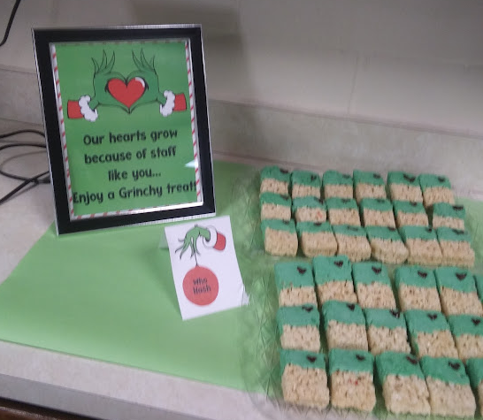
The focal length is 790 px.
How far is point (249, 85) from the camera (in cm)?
121.9
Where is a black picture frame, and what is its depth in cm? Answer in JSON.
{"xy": [57, 134], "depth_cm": 103.1}
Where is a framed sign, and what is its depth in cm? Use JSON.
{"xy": [125, 125], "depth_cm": 106.2}
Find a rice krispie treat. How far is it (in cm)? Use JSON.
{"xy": [352, 379], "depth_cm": 90.0}
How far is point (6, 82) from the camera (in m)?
1.25
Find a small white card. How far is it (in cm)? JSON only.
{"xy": [205, 267], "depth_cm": 99.4}
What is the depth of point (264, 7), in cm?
115.0
